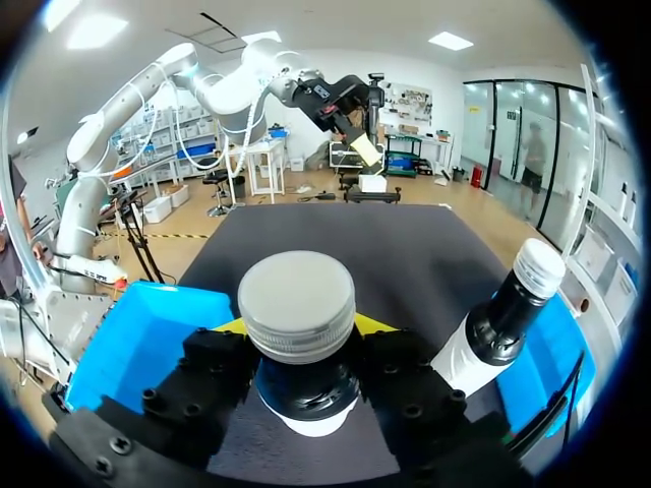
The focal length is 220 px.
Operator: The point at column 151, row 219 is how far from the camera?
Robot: 215.3cm
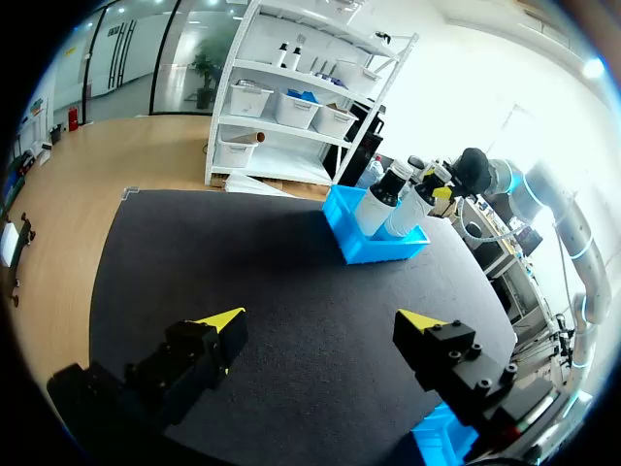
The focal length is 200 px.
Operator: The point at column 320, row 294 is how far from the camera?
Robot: 33.0cm
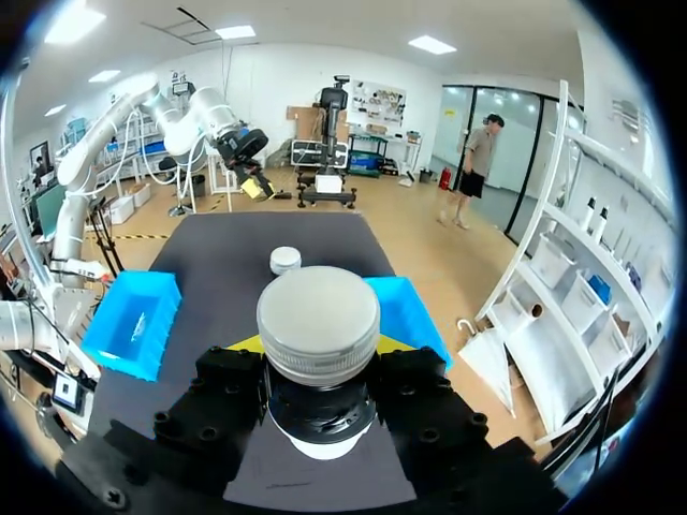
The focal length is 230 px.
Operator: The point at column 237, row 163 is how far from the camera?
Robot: 45.4cm
